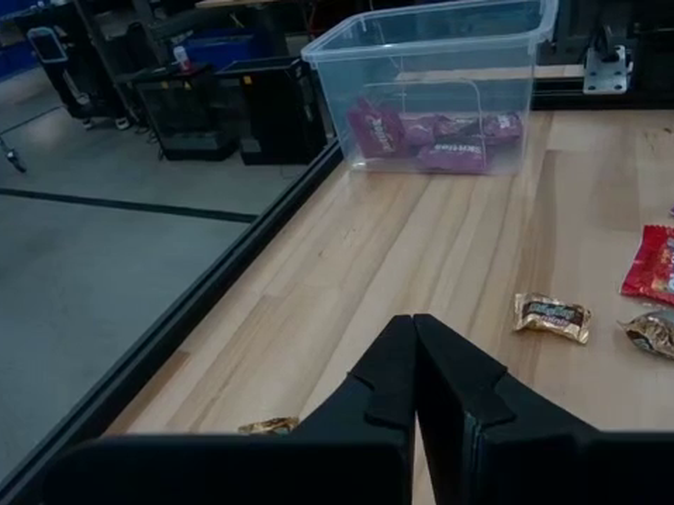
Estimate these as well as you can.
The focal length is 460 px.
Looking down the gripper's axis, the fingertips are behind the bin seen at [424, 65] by 15.4 inches.
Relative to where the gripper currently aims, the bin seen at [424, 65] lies 1.8 inches to the right and 3.2 inches up.
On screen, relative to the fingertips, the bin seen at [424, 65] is higher.
